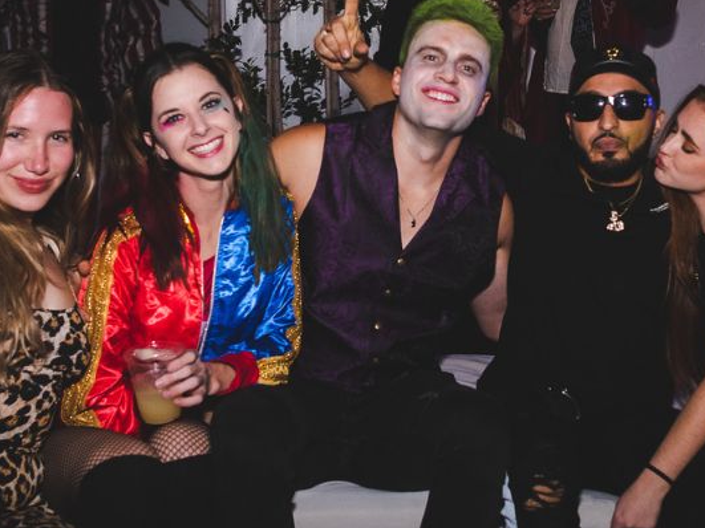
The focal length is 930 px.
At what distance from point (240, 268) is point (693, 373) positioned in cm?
110

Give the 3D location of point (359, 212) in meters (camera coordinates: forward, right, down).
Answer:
(2.34, 0.02, -0.13)

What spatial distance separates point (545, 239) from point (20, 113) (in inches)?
48.2

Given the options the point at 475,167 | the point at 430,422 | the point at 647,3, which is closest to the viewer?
the point at 430,422

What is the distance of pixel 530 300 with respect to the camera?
2266mm

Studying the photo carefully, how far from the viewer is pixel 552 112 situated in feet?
15.2

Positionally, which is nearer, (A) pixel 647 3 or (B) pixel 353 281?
(B) pixel 353 281

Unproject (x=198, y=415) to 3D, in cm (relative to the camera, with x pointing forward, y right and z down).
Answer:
(219, -36, 36)

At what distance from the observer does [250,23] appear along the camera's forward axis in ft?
17.7

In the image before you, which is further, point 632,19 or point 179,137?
point 632,19

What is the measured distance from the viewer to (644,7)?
161 inches

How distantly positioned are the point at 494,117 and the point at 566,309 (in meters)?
2.79

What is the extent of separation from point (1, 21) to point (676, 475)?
310 centimetres

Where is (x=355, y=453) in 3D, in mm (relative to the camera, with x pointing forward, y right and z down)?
(2167, 7, 444)

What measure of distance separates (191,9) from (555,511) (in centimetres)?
382

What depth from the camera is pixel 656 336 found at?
2.19 meters

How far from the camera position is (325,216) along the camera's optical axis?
2.36 metres

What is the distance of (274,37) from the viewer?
5.09m

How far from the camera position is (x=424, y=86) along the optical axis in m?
2.29

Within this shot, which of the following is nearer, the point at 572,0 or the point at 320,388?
the point at 320,388

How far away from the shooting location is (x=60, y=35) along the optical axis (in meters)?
3.78

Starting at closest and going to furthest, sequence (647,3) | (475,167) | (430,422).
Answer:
1. (430,422)
2. (475,167)
3. (647,3)

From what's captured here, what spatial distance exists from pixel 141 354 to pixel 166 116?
0.61 meters
